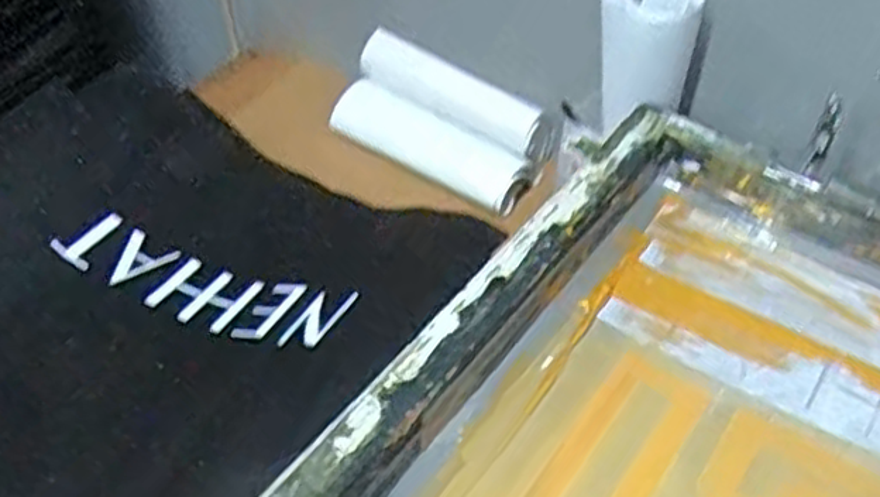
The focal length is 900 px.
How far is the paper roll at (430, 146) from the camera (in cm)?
102.5
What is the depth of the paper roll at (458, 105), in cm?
103.1
